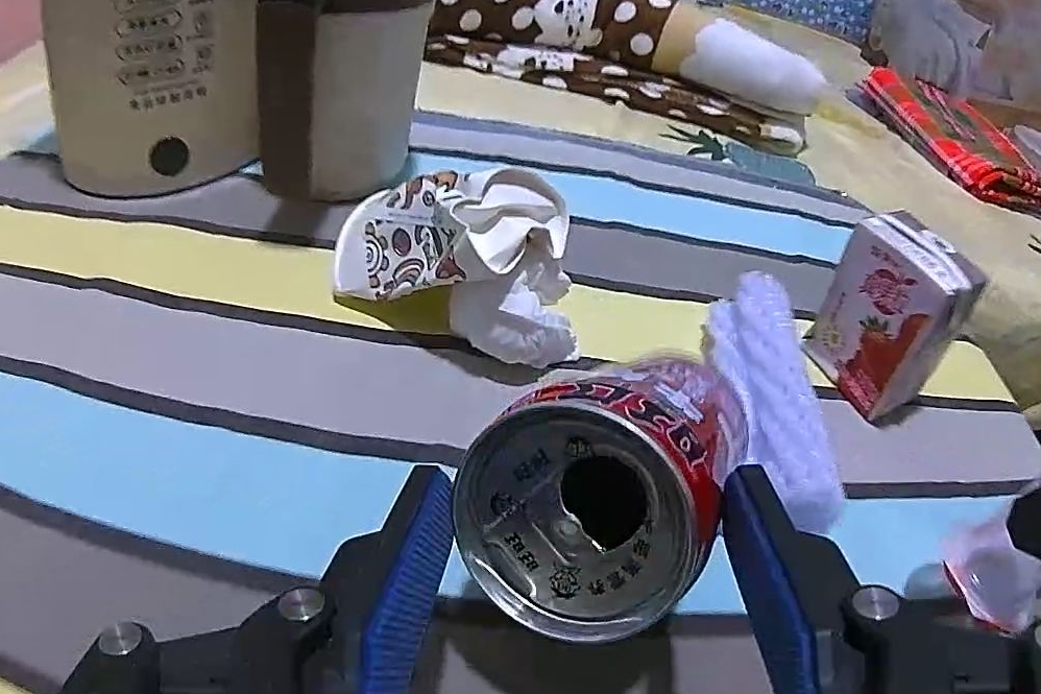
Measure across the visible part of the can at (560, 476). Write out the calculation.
True size: about 4.6 cm
Edge pixels: (471, 446), (716, 530)
Apparent size = sqrt((716 - 471)^2 + (530 - 446)^2) = 259 px
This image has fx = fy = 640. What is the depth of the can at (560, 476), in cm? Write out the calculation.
Depth = focal length * true size / apparent size = 640 * 4.6 / 259 = 11.4 cm
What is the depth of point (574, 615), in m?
0.112
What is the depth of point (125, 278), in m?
0.215
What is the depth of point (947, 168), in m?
0.783
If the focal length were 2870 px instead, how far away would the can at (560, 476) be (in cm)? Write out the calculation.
Depth = focal length * true size / apparent size = 2870 * 4.6 / 259 = 51.0 cm
